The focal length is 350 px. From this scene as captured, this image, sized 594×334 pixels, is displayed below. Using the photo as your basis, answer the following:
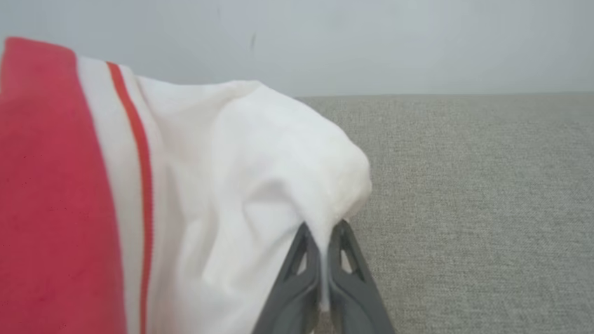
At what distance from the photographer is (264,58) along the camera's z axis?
45.4 cm

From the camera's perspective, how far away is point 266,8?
42.1 cm

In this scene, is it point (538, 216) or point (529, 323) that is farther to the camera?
point (538, 216)

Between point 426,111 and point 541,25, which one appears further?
point 541,25

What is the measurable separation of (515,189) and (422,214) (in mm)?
57

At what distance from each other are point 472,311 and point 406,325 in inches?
1.12

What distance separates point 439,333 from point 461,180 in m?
0.097

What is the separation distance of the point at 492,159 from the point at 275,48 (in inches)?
12.30

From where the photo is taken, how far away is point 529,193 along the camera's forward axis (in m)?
0.173

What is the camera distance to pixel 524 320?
0.392 ft

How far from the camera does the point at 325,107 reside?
29.0cm

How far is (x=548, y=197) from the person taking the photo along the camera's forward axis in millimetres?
169

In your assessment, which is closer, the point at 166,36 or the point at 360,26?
the point at 360,26

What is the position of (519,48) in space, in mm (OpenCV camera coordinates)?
(255, -138, 385)

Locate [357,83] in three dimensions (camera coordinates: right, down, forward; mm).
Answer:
(78, -105, 447)

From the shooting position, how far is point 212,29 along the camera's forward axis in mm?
445

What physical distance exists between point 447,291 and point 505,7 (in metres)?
0.361

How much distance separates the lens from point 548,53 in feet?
1.252

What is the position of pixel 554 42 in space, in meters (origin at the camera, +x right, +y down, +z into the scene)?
(0.291, -0.143, 0.374)

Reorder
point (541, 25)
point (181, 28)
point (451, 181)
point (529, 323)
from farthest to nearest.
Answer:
point (181, 28)
point (541, 25)
point (451, 181)
point (529, 323)

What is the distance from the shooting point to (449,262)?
146 millimetres

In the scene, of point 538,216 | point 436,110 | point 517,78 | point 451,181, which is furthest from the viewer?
point 517,78
